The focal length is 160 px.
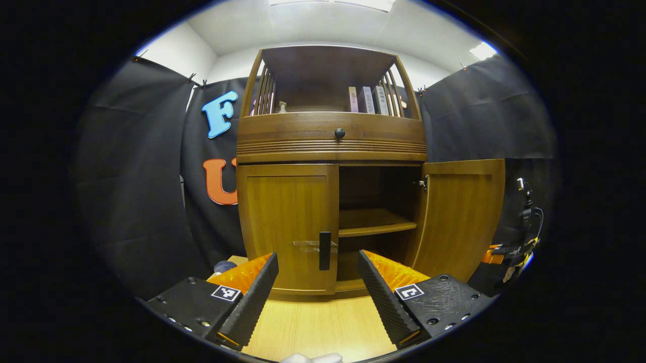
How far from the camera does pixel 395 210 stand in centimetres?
59.0

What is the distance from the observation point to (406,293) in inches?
2.40

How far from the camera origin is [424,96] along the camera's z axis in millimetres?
1000

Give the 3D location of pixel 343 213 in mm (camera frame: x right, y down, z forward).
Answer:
(90, 135, 640)

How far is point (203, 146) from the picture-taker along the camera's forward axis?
2.519ft

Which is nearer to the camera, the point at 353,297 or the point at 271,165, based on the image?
the point at 271,165

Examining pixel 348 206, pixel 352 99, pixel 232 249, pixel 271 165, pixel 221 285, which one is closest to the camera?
pixel 221 285

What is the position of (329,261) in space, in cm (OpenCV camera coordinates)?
(2.4, 25.6, 41.5)

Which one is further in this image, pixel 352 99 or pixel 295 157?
pixel 352 99

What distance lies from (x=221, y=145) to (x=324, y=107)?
63.7 cm

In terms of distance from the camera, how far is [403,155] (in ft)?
1.336

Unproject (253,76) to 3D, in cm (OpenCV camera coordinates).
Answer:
(-23.5, -41.9, 40.4)

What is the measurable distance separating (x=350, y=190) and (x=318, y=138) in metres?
0.402

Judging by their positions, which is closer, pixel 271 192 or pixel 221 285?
pixel 221 285

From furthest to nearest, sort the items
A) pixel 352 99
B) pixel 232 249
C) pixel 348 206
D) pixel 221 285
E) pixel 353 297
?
pixel 232 249 → pixel 348 206 → pixel 352 99 → pixel 353 297 → pixel 221 285

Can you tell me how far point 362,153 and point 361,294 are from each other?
23.79 inches

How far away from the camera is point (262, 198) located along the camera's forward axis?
399 mm

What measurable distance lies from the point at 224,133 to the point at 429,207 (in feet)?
3.473

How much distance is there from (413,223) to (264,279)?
486 mm

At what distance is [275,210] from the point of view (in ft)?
1.329

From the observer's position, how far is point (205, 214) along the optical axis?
2.578ft

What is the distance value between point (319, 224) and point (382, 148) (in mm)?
287

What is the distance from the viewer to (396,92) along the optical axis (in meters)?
0.526
